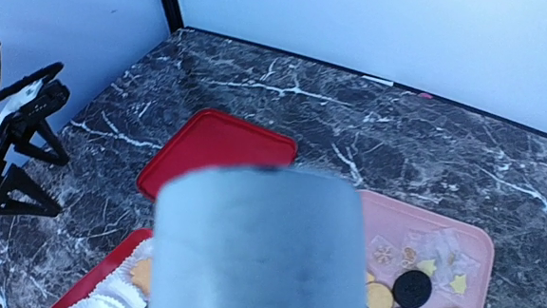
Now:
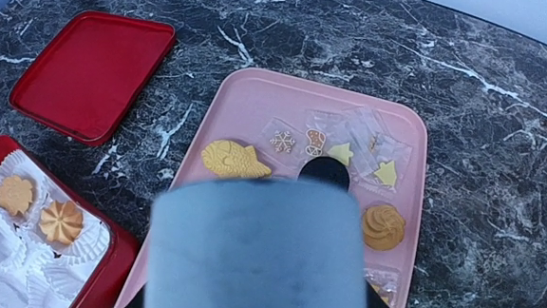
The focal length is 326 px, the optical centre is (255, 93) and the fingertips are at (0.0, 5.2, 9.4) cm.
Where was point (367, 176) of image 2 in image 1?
[445, 286]
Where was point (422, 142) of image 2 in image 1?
[489, 258]
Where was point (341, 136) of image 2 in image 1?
[429, 253]
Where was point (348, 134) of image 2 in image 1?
[434, 251]
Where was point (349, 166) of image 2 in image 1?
[432, 277]
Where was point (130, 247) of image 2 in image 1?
out of view
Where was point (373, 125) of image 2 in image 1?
[453, 243]
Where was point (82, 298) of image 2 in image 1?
out of view
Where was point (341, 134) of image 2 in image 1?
[429, 251]
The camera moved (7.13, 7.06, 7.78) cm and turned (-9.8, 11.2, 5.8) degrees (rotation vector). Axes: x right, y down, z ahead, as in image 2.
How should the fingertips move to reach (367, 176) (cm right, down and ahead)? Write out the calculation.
Same point in image 1: (445, 286)
Lens distortion: too large to triangulate
Estimated depth ≈ 28.1 cm
Right of the camera ≈ 10.4 cm
Down from the camera ≈ 7.6 cm
From the fingertips = (right, down, depth) − fingertips = (10.4, 7.6, 28.1) − (0.0, 5.2, 9.4) = (10.4, 2.4, 18.7) cm
Is that point where the fingertips would close? no
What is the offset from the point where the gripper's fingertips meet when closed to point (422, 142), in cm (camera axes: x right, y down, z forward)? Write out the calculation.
Same point in image 1: (489, 258)
Lens distortion: too large to triangulate
Estimated depth ≈ 29.5 cm
Right of the camera ≈ 16.7 cm
Down from the camera ≈ 4.8 cm
From the fingertips = (right, down, depth) − fingertips = (16.7, 4.8, 29.5) − (0.0, 5.2, 9.4) = (16.7, -0.4, 20.1) cm
Is that point where the fingertips would close? no
